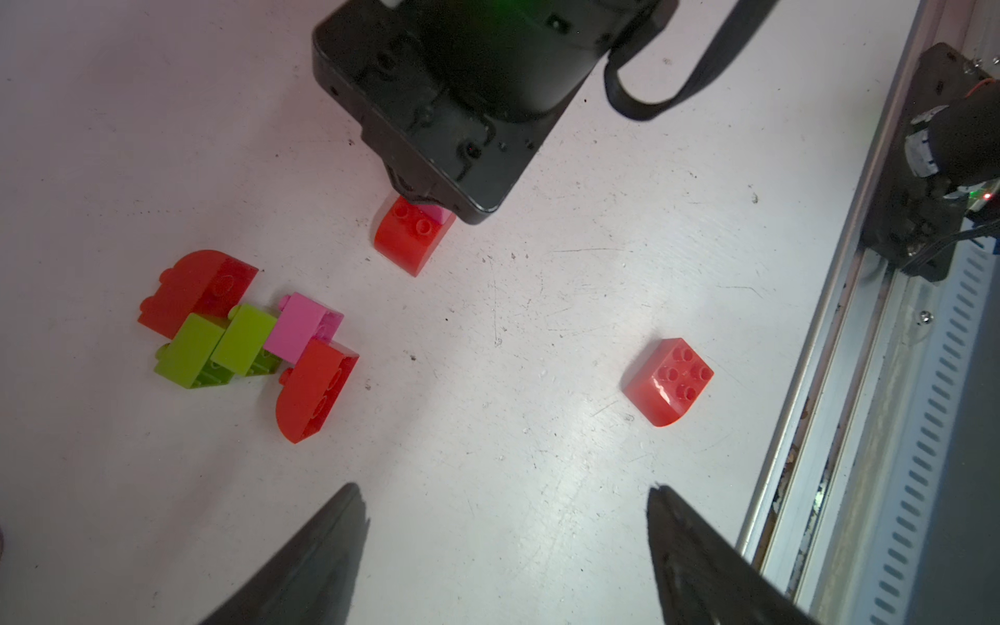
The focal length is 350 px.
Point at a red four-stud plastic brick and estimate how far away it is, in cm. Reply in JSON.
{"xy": [675, 374], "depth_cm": 22.1}
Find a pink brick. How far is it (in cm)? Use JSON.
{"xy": [307, 320], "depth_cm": 18.5}
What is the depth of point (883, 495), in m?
0.251
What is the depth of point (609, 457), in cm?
23.0
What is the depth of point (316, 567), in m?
0.073
